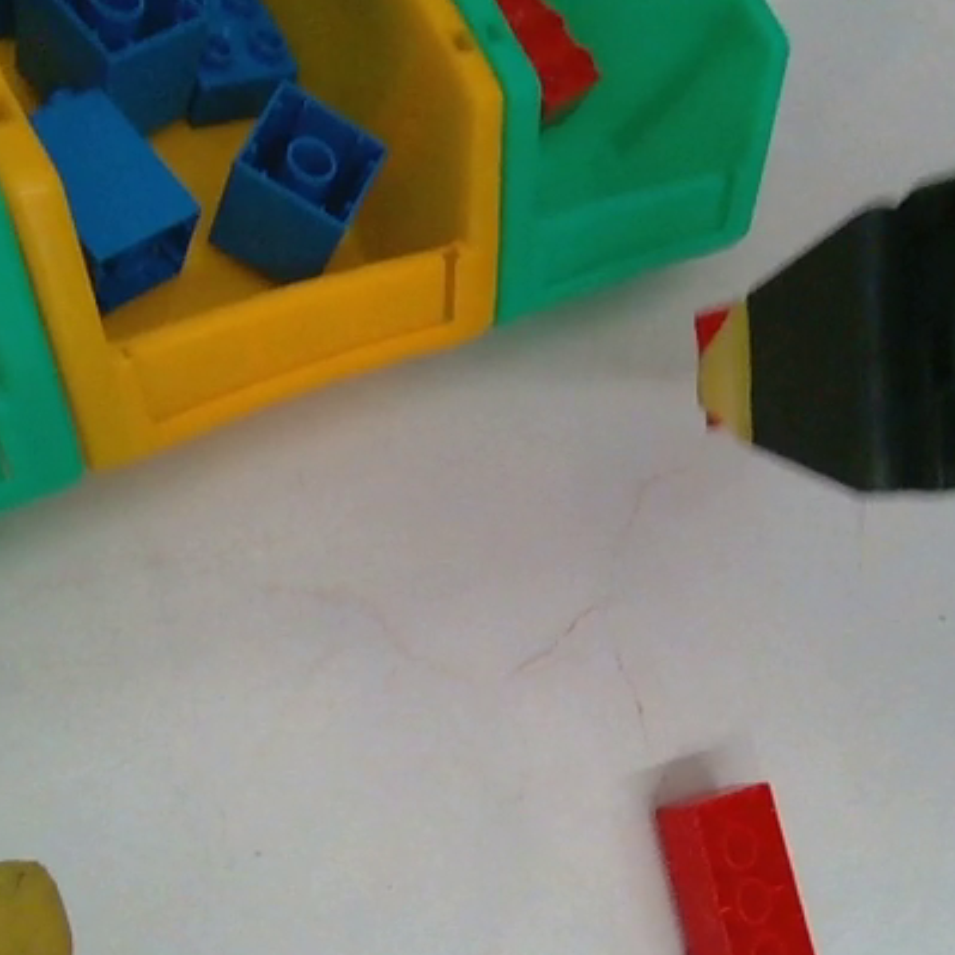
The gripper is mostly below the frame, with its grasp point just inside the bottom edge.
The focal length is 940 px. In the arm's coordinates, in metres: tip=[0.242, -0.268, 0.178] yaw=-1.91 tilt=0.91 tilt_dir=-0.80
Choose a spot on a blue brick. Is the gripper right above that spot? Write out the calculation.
Blue brick: pixel (137, 214)
Going straight down, the gripper lands at: (207, 897)
Gap right in the image ≈ -0.039 m
Gap up in the image ≈ 0.156 m
Image right, in the arm's axes = (cos(yaw), sin(yaw)) = (cos(-1.91), sin(-1.91)) = (-0.333, -0.943)
Image up, in the arm's axes = (-sin(yaw), cos(yaw)) = (0.943, -0.333)
Move = gap right × image right + gap up × image up = -0.039 × (-0.333, -0.943) + 0.156 × (0.943, -0.333) = (0.160, -0.015) m
New position = tip + move = (0.242, -0.268) + (0.160, -0.015) = (0.402, -0.283) m
Distance to move = √(0.160² + (-0.015)²) = 0.161 m
Lined up (within 0.02 m)? 0.161 ≥ 0.02, so no
